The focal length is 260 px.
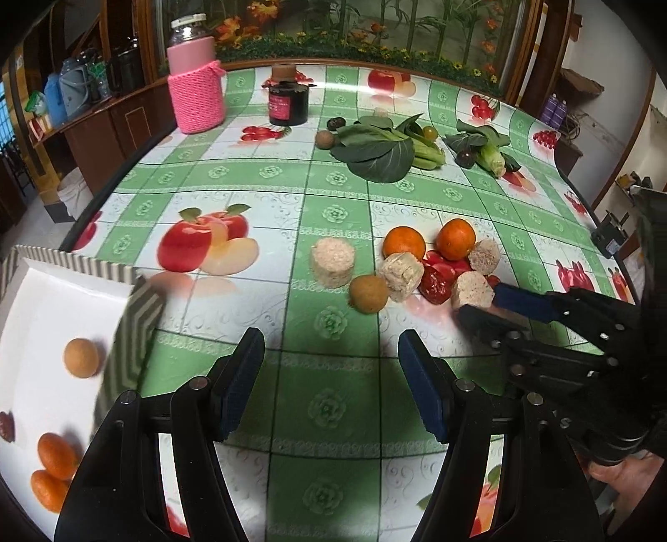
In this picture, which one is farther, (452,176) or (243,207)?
(452,176)

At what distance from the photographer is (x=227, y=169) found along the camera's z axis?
244mm

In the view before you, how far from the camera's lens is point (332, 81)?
375 mm

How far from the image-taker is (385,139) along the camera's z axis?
25.5 centimetres

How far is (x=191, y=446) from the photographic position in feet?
0.16

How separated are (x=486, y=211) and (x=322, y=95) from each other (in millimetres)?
343

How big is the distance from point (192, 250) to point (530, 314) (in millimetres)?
254

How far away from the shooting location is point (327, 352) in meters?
0.14

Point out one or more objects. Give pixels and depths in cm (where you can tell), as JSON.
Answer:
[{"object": "white striped-rim tray", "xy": [42, 292]}, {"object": "table", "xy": [259, 175], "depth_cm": 23.8}, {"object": "dark jar", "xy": [288, 104], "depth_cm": 28.7}, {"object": "pink-sleeved jar", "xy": [195, 91], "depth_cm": 24.7}]

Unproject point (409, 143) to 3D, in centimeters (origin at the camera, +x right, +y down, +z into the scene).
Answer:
(8.4, -13.6, 23.9)

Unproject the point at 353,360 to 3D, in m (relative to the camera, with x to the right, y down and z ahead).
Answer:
(0.013, 0.051, 0.144)

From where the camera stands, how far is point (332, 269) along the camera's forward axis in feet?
0.52

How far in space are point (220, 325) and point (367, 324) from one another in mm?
93

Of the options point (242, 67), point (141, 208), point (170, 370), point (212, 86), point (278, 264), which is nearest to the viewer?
point (170, 370)

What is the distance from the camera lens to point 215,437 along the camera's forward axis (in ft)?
0.20

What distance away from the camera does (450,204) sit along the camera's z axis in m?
0.24

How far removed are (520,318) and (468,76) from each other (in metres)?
1.32

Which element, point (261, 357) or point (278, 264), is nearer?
point (261, 357)
